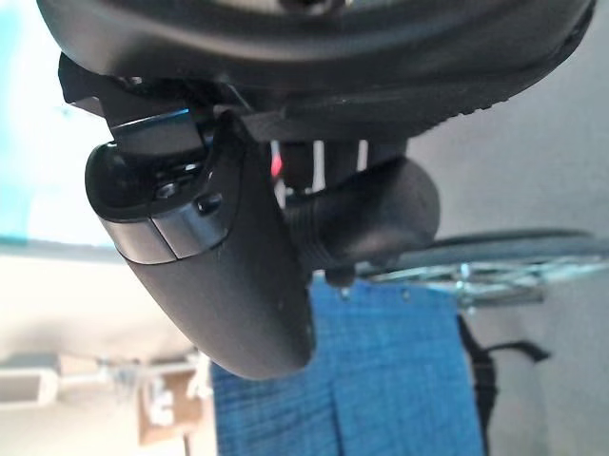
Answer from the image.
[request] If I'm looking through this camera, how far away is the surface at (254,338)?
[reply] The depth is 8.4 centimetres.
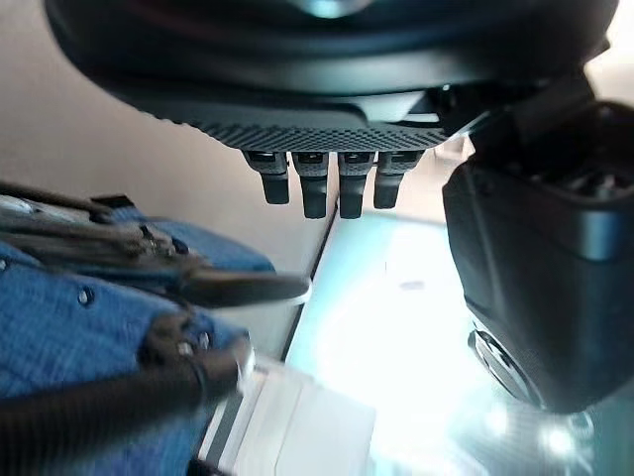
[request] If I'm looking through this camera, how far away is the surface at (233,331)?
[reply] The depth is 19.7 centimetres.
